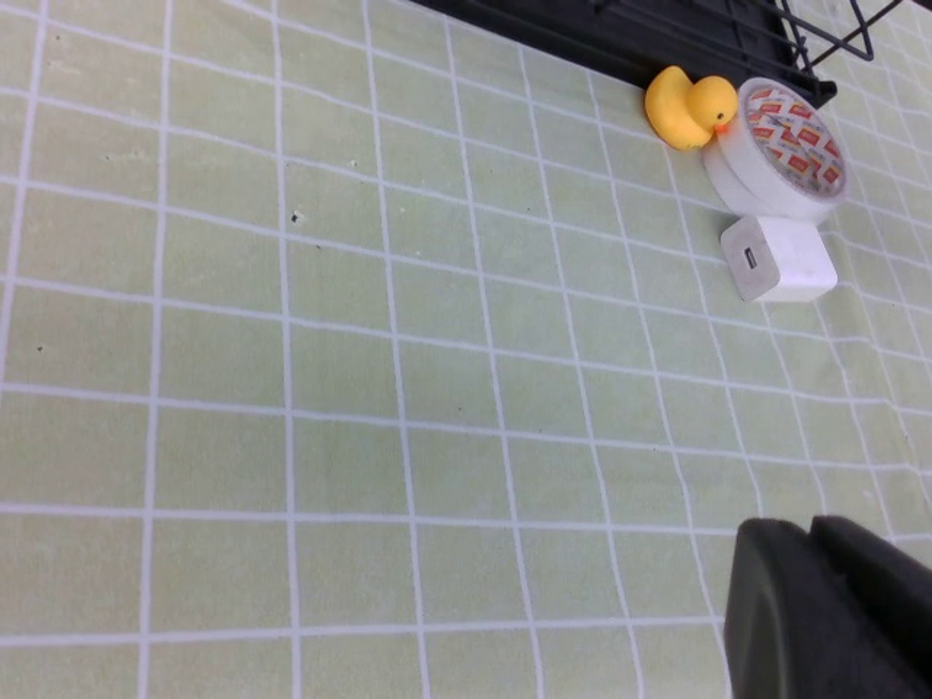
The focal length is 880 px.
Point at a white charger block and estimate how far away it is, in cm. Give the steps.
Pixel: (778, 258)
Endpoints: (725, 258), (829, 258)
Apparent size = 829 - 725 = 104 px
Physical size ≈ 6.0 cm
Distance from the camera = focal length · physical size / apparent size = 880 · 6.0 / 104 = 50.8 cm
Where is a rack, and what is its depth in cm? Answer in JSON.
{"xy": [739, 40], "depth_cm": 59.4}
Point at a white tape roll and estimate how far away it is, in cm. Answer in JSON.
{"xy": [781, 153], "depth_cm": 57.0}
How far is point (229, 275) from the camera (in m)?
0.344
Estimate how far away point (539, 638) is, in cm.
34.4
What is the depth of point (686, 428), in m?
0.436
